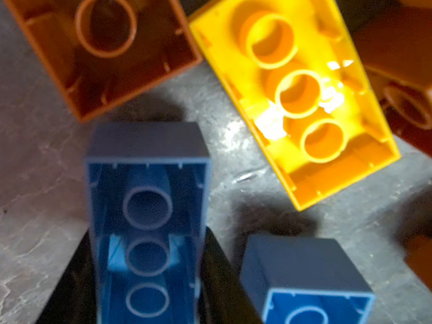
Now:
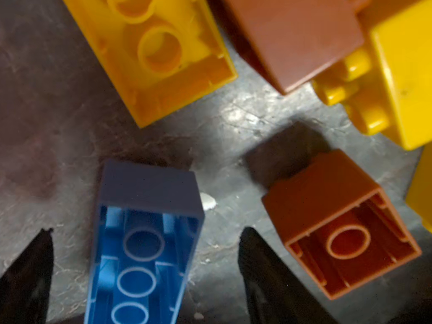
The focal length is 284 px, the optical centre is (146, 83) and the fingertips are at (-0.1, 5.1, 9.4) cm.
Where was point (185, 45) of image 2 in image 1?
[346, 132]
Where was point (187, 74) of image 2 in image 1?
[346, 158]
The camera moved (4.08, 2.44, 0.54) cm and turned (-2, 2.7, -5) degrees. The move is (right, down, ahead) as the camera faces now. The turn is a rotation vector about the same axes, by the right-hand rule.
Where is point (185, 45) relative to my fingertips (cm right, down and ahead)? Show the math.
Same point in image 1: (346, 132)
Lens distortion: small
With the camera's turn undone = (346, 132) rotated by (2, -2.7, 5) degrees = (321, 137)
Parallax in x = 321 - 185 = 136 px
Pixels from centre = 321 - 146 = 175 px
Depth = (focal length * move right - pixels from centre * move ahead) / parallax = (284 * 4.08 - 175 * 0.54) / 136 = (1158.72 - 94.5) / 136 = 1064.22 / 136 = 7.8 cm
Right of the camera = (x - centre x) * depth / focal length = (185 - 146) * 7.8 / 284 = 1.1 cm
Down from the camera = (y - centre y) * depth / focal length = (45 - 83) * 7.8 / 284 = -1.0 cm
From the fingertips = (right, down, depth) - fingertips = (1.1, -1.0, 7.8) - (-0.1, 5.1, 9.4) = (1.2, -6.1, -1.6) cm
Between the fingers? no
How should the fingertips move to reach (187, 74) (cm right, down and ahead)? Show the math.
Same point in image 1: (346, 158)
Lens distortion: small
With the camera's turn undone = (346, 158) rotated by (2, -2.7, 5) degrees = (318, 161)
Parallax in x = 318 - 187 = 131 px
Pixels from centre = 318 - 146 = 172 px
Depth = (focal length * move right - pixels from centre * move ahead) / parallax = (284 * 4.08 - 172 * 0.54) / 131 = (1158.72 - 92.88) / 131 = 1065.84 / 131 = 8.1 cm
Right of the camera = (x - centre x) * depth / focal length = (187 - 146) * 8.1 / 284 = 1.2 cm
Down from the camera = (y - centre y) * depth / focal length = (74 - 83) * 8.1 / 284 = -0.3 cm
From the fingertips = (right, down, depth) - fingertips = (1.2, -0.3, 8.1) - (-0.1, 5.1, 9.4) = (1.3, -5.4, -1.3) cm
Between the fingers? no
